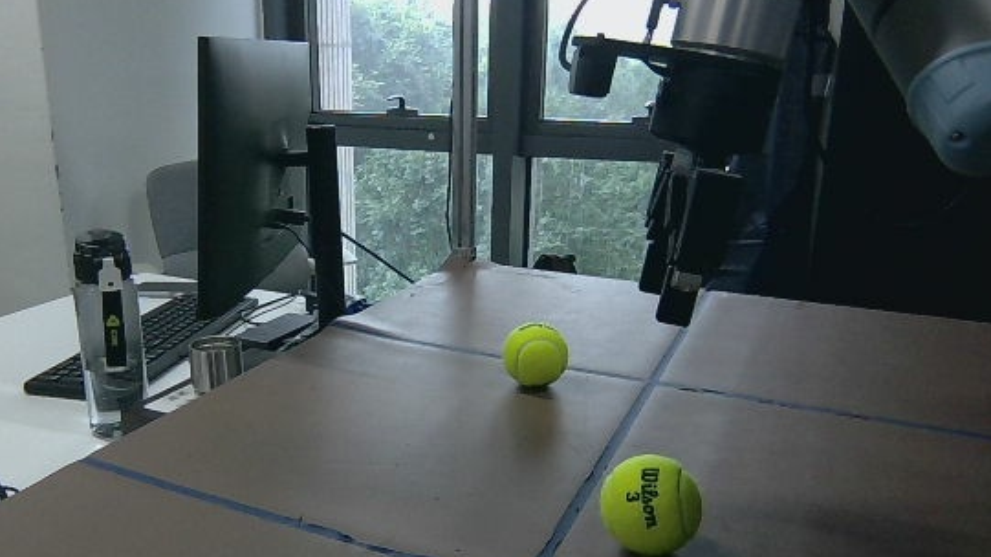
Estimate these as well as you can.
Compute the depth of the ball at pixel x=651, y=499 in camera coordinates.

about 57.0 cm

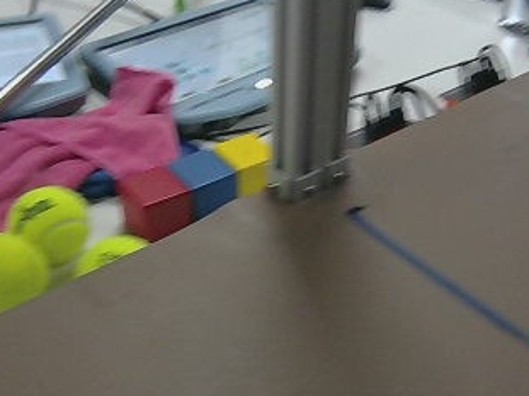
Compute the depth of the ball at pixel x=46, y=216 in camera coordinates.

about 64.7 cm

